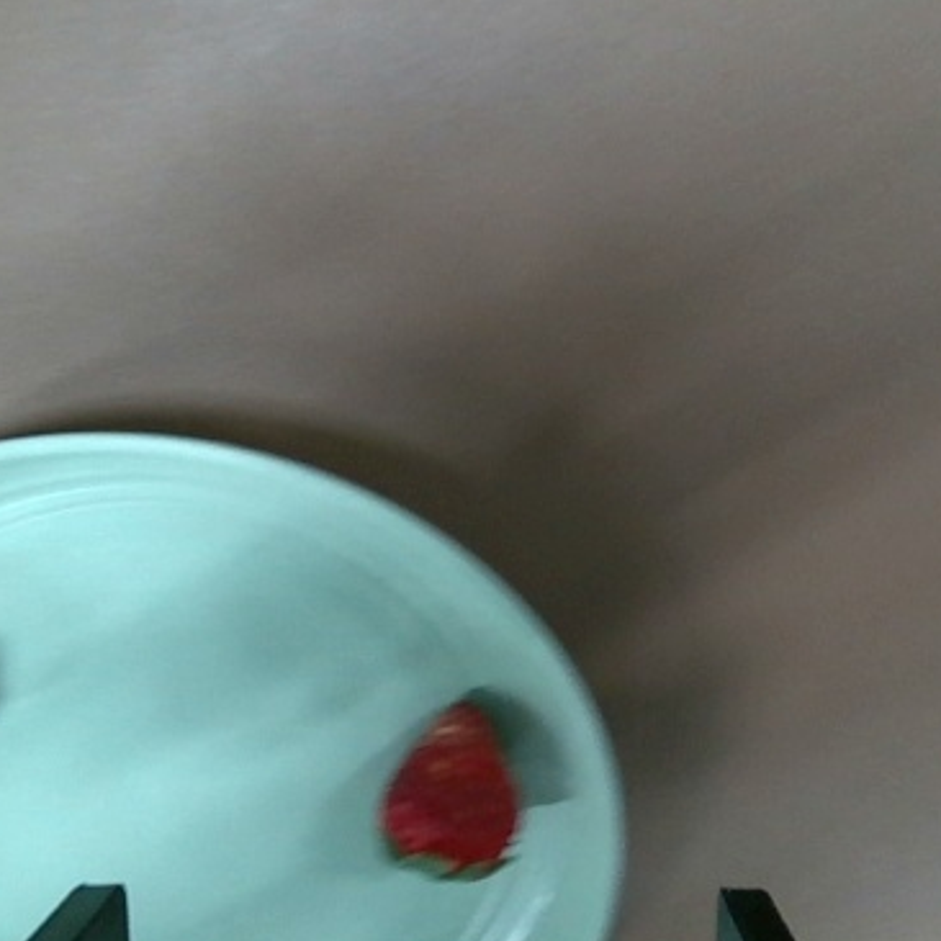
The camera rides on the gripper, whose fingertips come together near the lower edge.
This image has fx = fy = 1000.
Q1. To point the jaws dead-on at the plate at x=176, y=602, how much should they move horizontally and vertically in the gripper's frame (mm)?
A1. Move 56 millimetres left and 43 millimetres up.

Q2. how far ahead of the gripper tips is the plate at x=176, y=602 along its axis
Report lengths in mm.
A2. Approximately 49 millimetres.

